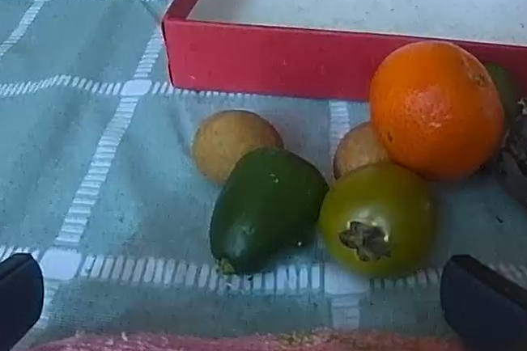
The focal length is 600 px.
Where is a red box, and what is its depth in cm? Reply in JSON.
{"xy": [297, 0], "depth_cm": 33.5}
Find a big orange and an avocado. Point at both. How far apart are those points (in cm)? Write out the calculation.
Big orange: pixel (436, 106), depth ≈ 16.4 cm
Avocado: pixel (269, 200), depth ≈ 17.1 cm
Offset in the image plane ≈ 5.4 cm
Depth offset = 17.1 - 16.4 = 0.7 cm
Straight-line distance = √(offset in the image plane² + depth offset²) = √(5.4² + 0.7²) = 5.4 cm
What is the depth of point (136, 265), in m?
0.181
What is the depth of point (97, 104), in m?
0.259
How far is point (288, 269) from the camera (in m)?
0.176
